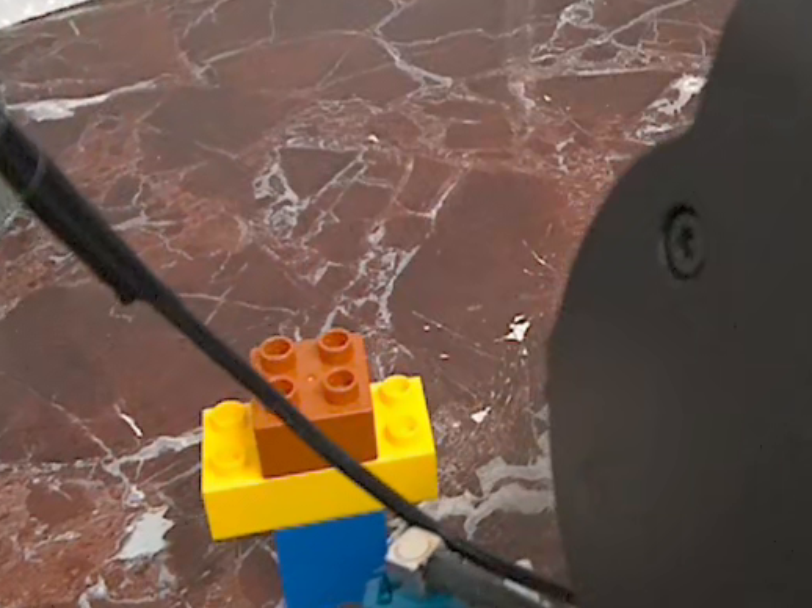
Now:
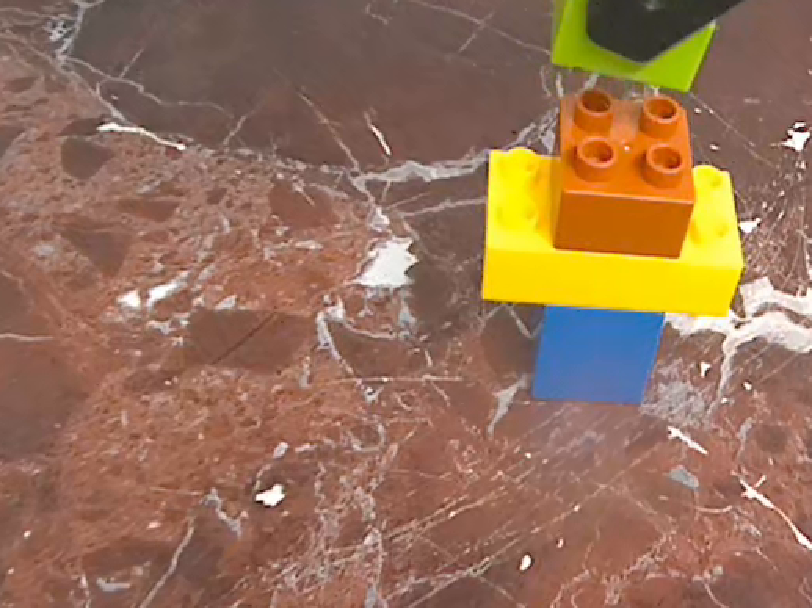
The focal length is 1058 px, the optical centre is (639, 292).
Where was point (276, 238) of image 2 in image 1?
[35, 538]
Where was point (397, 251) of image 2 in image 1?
[154, 520]
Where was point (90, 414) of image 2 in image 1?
out of view
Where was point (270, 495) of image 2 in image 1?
out of view
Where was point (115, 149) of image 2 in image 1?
out of view
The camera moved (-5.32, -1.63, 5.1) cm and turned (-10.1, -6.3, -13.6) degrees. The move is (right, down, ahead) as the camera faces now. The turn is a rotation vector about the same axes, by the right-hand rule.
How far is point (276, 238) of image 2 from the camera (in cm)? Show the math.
In image 1: (35, 538)
Lens distortion: small, but non-square pixels can throw off triangulation
Estimated depth ≈ 31.7 cm
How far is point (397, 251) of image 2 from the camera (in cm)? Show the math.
In image 1: (154, 520)
Lens distortion: small, but non-square pixels can throw off triangulation
Estimated depth ≈ 32.1 cm
